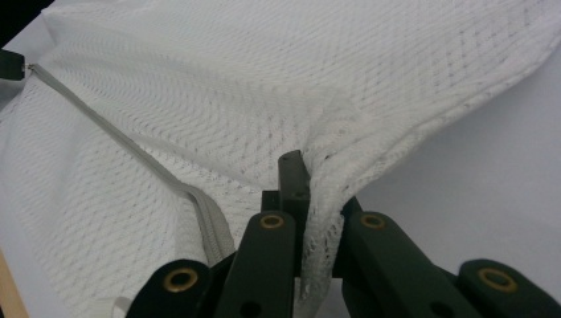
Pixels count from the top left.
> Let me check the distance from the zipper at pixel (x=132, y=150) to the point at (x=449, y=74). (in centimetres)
19.2 centimetres.
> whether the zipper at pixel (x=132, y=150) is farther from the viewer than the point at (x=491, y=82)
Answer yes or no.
Yes.
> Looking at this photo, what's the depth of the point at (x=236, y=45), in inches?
8.6 inches.
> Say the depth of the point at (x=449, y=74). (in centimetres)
13.3 centimetres.
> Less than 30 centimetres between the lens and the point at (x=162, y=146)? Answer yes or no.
Yes.
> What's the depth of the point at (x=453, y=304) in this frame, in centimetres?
4.7 centimetres.
